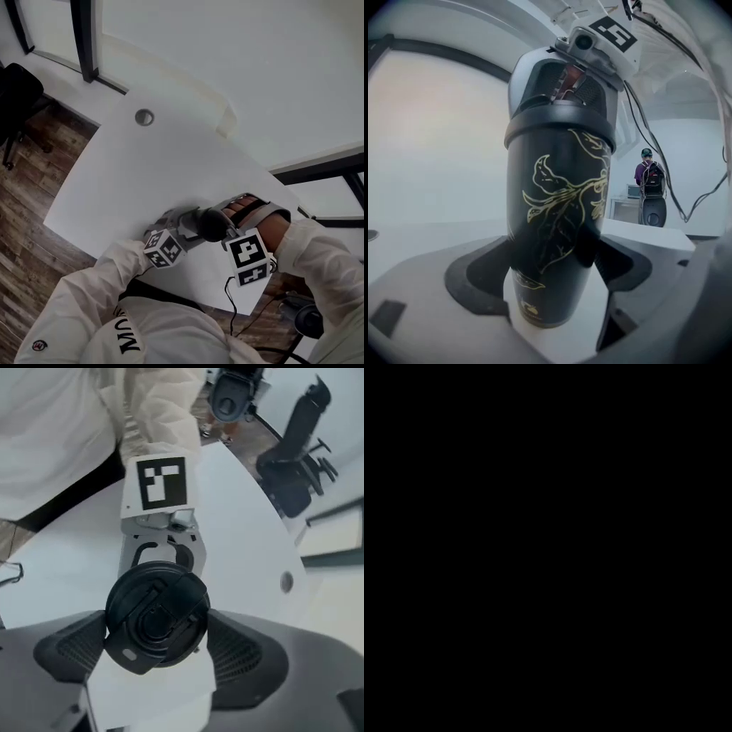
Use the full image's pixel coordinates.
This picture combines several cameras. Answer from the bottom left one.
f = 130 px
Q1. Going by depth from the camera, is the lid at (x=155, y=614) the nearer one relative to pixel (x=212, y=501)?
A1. yes

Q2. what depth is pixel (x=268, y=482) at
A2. 98 centimetres

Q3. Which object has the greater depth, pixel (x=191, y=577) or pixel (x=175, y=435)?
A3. pixel (x=175, y=435)

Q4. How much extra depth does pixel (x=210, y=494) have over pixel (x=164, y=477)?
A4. 23 centimetres

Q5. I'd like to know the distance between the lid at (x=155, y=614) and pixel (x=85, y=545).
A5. 27 centimetres

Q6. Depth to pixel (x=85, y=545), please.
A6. 26 centimetres

